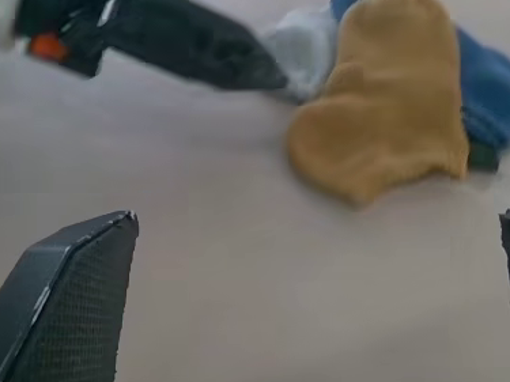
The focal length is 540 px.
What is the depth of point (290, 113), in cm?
31.4
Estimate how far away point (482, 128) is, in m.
0.300
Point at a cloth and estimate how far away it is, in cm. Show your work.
Pixel: (382, 127)
Edges: (308, 104), (458, 87)
Span in the image = √((458 − 308)² + (104 − 87)²) = 151 px
Physical span ≈ 8.6 cm
Depth = focal length × physical span ÷ span in the image = 540 × 8.6 ÷ 151 = 30.8 cm
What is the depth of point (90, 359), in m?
0.077
